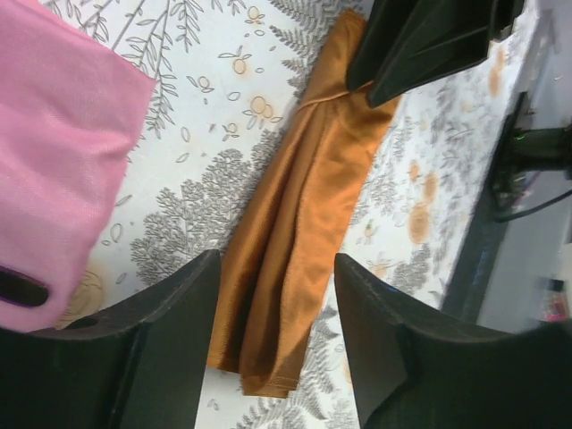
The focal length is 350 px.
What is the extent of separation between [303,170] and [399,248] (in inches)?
6.36

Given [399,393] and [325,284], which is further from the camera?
[325,284]

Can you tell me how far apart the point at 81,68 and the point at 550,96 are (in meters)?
0.82

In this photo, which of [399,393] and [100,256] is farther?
[100,256]

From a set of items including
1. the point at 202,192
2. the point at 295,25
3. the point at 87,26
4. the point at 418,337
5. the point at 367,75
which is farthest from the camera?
the point at 367,75

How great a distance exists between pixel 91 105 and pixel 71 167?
2.5cm

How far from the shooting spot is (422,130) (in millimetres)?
345

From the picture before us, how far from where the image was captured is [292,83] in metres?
0.23

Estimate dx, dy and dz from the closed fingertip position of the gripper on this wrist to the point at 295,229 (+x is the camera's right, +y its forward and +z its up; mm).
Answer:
(11, 60, 11)

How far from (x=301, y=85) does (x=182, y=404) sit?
0.20 m

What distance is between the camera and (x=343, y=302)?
0.13 meters

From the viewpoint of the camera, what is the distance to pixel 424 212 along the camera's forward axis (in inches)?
14.21

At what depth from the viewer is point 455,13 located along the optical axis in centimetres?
20.7

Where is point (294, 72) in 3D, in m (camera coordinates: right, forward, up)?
(0.010, 0.227, 0.094)

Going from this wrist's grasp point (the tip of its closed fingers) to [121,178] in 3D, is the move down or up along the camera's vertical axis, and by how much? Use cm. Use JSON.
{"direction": "up", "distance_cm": 3.5}

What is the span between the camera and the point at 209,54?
0.19 meters

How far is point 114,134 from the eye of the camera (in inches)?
5.32

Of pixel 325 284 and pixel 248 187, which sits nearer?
pixel 248 187

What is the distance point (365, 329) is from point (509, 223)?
0.58 metres

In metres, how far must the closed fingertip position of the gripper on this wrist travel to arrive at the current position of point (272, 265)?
0.05

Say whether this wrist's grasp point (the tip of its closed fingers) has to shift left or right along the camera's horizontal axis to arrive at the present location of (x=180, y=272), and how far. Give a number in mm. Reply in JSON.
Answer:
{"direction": "left", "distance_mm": 31}

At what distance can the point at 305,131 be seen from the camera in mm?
224

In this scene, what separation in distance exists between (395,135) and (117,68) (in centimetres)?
24.7

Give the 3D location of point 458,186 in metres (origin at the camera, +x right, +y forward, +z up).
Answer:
(0.214, 0.414, 0.037)

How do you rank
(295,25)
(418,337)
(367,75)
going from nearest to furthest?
(418,337) → (295,25) → (367,75)

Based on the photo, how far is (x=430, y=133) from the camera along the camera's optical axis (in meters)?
0.35

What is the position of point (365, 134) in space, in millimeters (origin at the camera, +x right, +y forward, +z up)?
(63, 257, 61)
